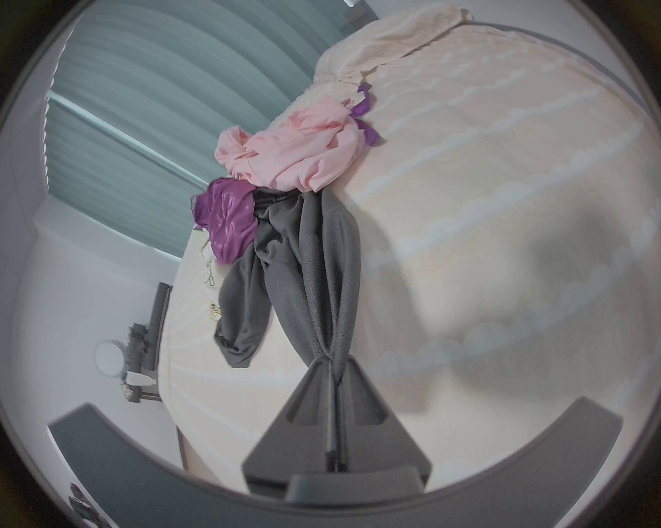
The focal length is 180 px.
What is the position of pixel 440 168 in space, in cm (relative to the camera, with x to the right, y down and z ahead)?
(9.5, -8.2, 12.7)

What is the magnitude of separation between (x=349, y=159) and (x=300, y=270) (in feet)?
0.445

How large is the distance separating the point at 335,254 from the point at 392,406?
0.362 feet

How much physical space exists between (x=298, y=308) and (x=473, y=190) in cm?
15.7

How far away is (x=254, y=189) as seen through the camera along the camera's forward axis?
0.710ft

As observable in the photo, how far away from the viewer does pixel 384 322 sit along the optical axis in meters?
0.120

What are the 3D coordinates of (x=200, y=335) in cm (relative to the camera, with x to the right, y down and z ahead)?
(-31.4, 17.3, 35.7)

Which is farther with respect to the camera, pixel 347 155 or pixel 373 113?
pixel 373 113

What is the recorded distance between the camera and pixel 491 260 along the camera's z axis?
0.283 ft

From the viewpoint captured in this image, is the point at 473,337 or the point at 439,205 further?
the point at 439,205

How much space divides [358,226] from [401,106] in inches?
7.84

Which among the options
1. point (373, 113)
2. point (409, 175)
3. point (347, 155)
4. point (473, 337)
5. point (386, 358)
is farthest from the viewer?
point (373, 113)

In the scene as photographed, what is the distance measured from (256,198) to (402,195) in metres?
0.183

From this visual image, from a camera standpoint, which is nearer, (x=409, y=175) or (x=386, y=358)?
(x=386, y=358)

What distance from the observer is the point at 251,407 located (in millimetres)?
173

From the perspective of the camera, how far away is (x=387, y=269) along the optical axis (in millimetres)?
132

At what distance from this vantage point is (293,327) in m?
0.127

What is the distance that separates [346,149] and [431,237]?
5.47 inches

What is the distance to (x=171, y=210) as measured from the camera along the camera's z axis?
1551 millimetres

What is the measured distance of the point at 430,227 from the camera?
120mm

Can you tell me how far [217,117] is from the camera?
3.106ft

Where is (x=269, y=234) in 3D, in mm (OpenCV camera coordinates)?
(-72, -35, 204)

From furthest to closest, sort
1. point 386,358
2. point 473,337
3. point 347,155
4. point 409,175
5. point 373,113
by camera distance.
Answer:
point 373,113
point 347,155
point 409,175
point 386,358
point 473,337
